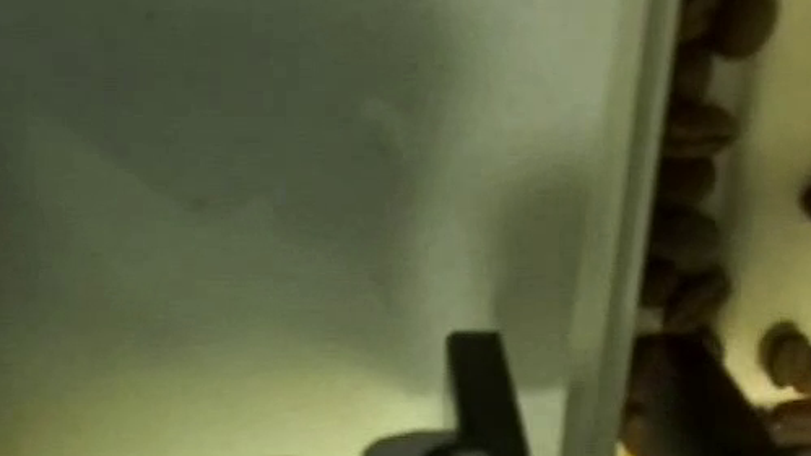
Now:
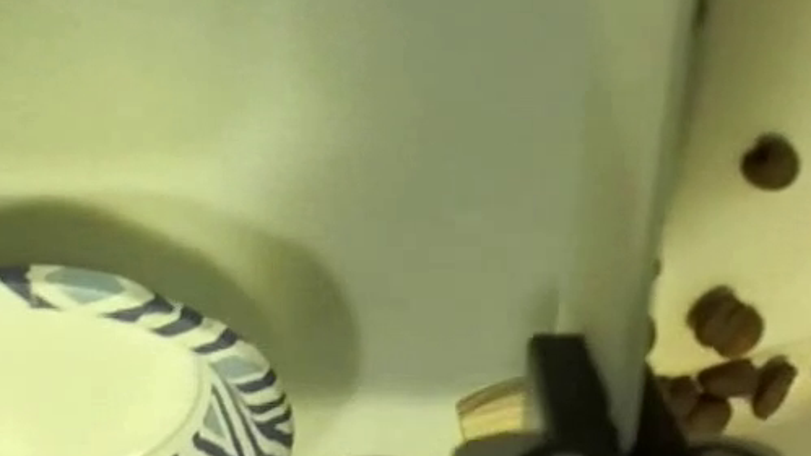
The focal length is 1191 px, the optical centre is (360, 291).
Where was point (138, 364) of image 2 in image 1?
out of view
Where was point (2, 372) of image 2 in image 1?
out of view
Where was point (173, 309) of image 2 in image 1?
out of view
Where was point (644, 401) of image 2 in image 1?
on the gripper
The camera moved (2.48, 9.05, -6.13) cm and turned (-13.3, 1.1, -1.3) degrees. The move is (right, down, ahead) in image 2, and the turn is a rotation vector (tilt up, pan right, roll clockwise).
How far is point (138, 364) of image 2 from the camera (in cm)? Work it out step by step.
Match in image 1: out of view, so can't triangulate
Depth by eye ≈ 36.4 cm
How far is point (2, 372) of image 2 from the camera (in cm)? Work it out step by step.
Match in image 1: out of view, so can't triangulate
Depth by eye ≈ 35.7 cm
